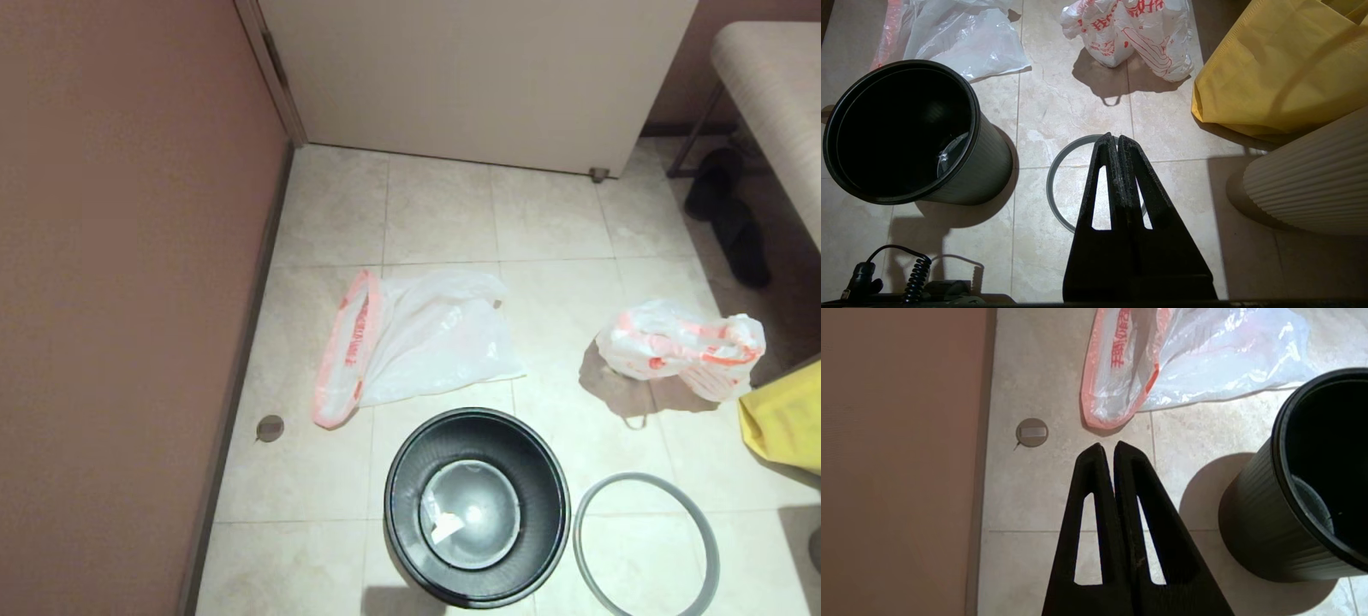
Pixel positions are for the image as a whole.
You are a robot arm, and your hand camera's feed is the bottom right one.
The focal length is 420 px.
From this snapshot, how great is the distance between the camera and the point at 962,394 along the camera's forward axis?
2.026ft

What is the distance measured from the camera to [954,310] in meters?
0.603

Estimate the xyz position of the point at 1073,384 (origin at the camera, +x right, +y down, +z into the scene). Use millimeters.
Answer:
(-44, -151, 828)

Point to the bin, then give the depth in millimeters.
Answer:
(1363, 477), 648 millimeters

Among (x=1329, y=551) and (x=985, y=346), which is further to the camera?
(x=985, y=346)

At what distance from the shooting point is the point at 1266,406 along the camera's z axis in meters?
0.842

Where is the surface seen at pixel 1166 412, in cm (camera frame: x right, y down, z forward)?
(13.5, -9.4, 81.8)

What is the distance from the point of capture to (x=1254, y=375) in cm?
83.6

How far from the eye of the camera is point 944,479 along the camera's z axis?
52.9 cm

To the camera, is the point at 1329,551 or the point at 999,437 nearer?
the point at 1329,551

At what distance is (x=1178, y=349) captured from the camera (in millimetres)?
841

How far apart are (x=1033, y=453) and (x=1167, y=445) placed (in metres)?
0.249

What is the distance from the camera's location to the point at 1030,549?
0.680m

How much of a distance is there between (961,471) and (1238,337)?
606 millimetres

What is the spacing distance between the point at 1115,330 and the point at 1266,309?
0.301 m

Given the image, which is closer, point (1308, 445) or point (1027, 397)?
point (1308, 445)

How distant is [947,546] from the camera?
0.522m

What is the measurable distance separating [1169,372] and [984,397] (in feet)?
1.168
